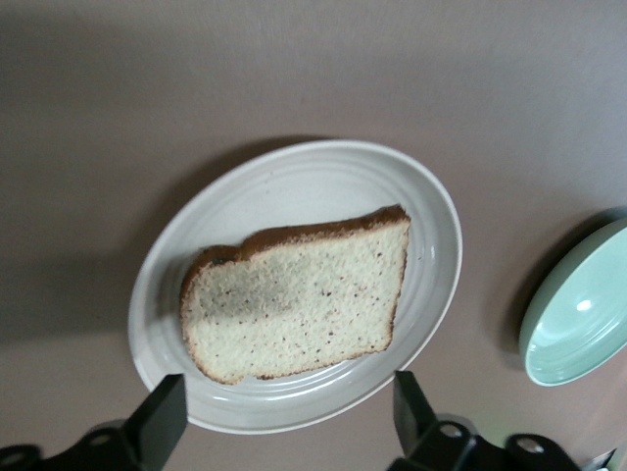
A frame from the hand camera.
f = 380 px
Q1. What move do the gripper fingers need, in their own frame, to reach the plate seen at (323, 181)?
a: right 1 centimeter; up 9 centimeters; forward 5 centimeters b: right 1 centimeter; down 9 centimeters; forward 5 centimeters
A1. a

Q2. Compute the distance from the fingertips to the bread slice.
a: 3 centimeters b: 10 centimeters c: 4 centimeters d: 7 centimeters
A2. d

